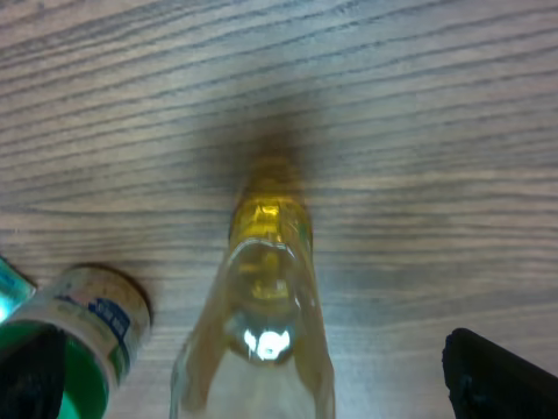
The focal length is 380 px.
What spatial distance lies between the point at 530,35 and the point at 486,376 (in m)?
0.173

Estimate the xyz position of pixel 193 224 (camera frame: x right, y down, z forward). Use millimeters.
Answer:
(-49, 8, 212)

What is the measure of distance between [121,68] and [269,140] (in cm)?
8.4

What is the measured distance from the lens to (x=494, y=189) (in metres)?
0.203

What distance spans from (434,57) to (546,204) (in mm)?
100

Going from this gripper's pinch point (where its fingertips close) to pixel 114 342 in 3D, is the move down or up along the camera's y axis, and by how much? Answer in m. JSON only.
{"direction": "down", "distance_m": 0.031}

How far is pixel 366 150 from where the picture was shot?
0.652 ft

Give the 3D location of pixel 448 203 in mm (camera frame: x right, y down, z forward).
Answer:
(91, -3, 206)

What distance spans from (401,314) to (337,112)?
0.124m

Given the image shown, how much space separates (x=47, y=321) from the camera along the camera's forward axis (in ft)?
0.538

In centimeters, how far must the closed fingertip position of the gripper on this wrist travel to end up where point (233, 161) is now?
12.4

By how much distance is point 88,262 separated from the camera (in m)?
0.221

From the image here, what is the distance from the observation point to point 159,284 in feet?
0.734

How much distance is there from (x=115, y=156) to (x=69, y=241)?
6.1cm

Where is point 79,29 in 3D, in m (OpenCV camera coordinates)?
(-0.100, -0.090, 0.184)

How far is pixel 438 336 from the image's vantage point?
0.753ft

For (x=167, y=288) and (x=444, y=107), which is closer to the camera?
(x=444, y=107)

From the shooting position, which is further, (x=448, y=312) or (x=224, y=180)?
(x=448, y=312)

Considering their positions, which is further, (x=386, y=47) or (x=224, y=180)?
(x=224, y=180)

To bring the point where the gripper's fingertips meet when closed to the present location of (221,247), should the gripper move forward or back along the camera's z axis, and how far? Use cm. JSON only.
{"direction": "forward", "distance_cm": 12.1}

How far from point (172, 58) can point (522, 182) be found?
0.192m

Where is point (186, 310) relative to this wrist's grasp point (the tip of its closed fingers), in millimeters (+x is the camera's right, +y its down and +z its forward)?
(-53, 27, 133)

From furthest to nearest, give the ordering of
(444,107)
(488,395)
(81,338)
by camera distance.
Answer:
(444,107) → (81,338) → (488,395)

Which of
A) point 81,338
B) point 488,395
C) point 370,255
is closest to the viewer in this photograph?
point 488,395

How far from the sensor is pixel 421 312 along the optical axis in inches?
8.86

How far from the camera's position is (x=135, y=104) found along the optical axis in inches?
7.64

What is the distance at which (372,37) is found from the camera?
0.183m
